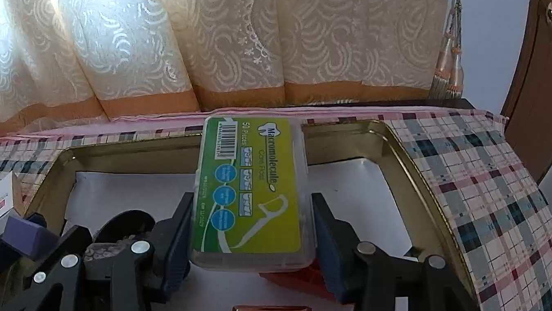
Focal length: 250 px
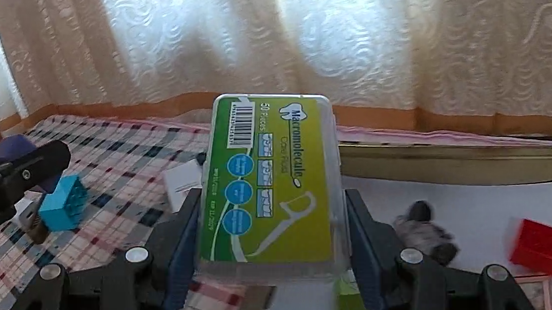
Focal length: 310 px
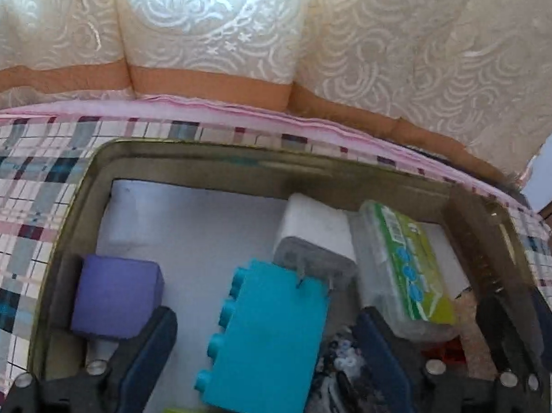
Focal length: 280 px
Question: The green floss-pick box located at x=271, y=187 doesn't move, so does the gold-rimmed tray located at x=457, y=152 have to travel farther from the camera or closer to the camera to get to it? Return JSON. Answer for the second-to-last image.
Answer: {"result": "closer"}

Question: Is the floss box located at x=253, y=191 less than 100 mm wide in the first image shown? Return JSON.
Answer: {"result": true}

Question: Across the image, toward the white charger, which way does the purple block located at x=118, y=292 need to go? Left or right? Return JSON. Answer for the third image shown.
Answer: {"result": "right"}

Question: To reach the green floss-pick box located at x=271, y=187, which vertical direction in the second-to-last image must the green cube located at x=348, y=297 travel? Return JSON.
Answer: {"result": "up"}

